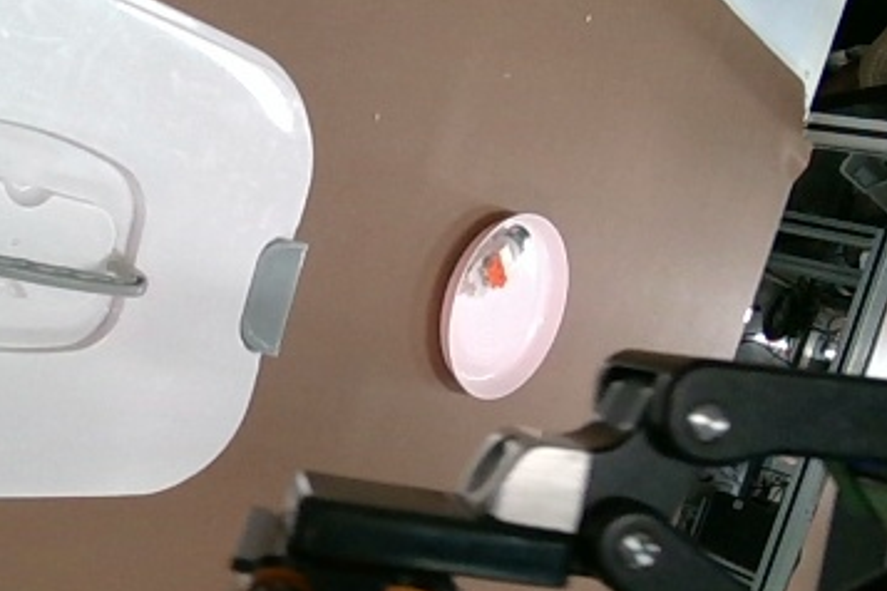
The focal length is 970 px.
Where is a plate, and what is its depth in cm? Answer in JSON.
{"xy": [503, 306], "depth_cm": 92.8}
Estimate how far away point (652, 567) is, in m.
0.133
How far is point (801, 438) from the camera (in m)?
0.138
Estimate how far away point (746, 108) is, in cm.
119.6
